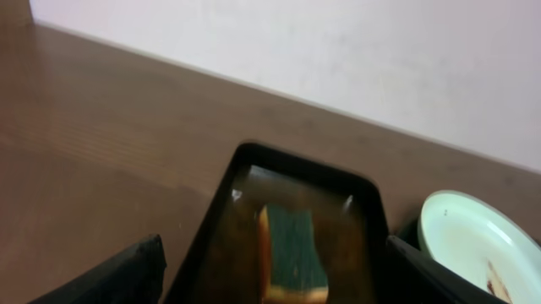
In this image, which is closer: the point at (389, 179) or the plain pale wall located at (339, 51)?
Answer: The point at (389, 179).
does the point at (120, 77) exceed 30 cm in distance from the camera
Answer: Yes.
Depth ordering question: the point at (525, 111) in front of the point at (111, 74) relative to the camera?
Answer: No.
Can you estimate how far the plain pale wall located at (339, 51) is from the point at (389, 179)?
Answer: 26.5 cm.
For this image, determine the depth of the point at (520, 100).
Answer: 54.5 cm.
